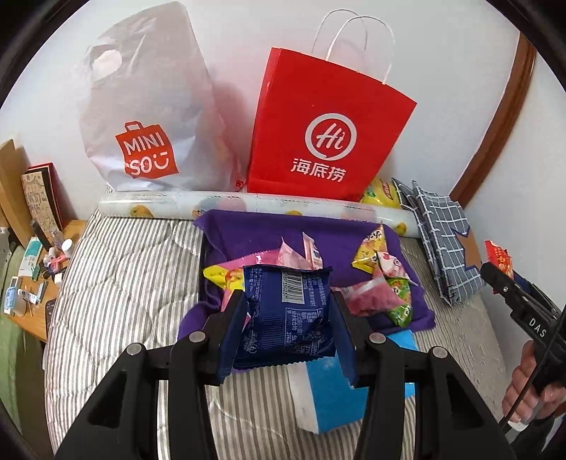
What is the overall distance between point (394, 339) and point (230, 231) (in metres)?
0.27

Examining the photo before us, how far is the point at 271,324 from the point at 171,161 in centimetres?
27.6

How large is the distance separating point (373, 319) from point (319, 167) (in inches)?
10.28

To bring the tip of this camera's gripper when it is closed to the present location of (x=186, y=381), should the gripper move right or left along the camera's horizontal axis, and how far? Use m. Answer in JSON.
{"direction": "left", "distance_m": 0.031}

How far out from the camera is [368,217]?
39.3 centimetres

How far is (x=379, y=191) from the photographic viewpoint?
47.1 centimetres

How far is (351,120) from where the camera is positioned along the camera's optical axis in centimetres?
29.0

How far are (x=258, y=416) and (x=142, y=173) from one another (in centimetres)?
35.9

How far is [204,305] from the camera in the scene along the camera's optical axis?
21.2 cm

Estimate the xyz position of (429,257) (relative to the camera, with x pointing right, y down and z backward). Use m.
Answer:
(0.313, 0.037, -0.405)

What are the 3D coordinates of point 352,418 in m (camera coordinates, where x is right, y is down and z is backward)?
(0.062, 0.169, -0.149)

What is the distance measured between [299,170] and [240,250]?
16.7 centimetres

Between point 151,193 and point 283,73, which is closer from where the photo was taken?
point 283,73

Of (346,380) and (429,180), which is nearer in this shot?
(346,380)

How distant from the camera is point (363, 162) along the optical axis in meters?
0.35

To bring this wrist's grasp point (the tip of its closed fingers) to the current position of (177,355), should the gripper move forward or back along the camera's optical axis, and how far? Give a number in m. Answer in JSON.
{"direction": "back", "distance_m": 0.068}

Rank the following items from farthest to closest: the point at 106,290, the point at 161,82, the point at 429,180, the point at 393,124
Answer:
the point at 429,180, the point at 393,124, the point at 106,290, the point at 161,82

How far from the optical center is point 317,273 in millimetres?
129

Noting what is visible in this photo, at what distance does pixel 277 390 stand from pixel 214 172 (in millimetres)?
318

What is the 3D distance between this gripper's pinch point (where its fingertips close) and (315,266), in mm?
165

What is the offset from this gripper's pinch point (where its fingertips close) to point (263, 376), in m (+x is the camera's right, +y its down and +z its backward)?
(-0.027, 0.119, -0.081)

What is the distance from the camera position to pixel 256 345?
9.9 cm

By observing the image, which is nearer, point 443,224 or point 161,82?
point 161,82

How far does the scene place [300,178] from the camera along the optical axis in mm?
372

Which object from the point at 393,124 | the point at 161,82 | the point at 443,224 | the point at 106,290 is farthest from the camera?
the point at 443,224

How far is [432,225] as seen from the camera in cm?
39.2

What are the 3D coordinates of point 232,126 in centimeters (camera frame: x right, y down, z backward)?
(-10.8, -22.5, -37.4)
